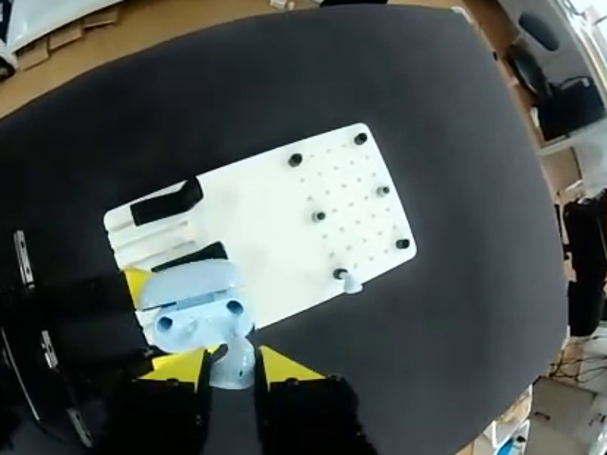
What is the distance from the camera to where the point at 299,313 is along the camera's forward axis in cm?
29.8

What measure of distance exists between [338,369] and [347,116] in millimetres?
277

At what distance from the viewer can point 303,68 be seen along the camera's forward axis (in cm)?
33.2

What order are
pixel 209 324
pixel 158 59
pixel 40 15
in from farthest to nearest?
pixel 40 15 → pixel 158 59 → pixel 209 324

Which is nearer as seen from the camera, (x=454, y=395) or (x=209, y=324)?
(x=209, y=324)

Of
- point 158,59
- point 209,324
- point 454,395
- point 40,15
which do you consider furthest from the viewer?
point 40,15

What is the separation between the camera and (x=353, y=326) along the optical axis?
31.2 cm

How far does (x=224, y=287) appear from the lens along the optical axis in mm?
128

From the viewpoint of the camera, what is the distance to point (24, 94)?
835mm

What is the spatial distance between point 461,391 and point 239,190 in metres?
0.393

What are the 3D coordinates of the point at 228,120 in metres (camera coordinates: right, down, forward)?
(-0.074, -0.112, 0.303)

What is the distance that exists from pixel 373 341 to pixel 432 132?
10.48 inches

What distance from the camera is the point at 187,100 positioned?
0.966 ft

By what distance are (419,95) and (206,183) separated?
299 millimetres

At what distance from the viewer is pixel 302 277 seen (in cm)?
29.9

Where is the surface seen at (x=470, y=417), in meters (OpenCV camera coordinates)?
(0.269, 0.274, 0.352)

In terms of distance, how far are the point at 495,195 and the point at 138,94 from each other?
18.93 inches

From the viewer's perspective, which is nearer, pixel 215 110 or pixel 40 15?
pixel 215 110

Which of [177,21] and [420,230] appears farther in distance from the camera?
[177,21]

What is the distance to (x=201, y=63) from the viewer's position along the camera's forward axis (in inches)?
11.92

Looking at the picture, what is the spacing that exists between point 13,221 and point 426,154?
495mm

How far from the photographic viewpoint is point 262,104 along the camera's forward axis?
1.029 feet

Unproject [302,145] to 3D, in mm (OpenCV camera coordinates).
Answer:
(0, -84, 313)
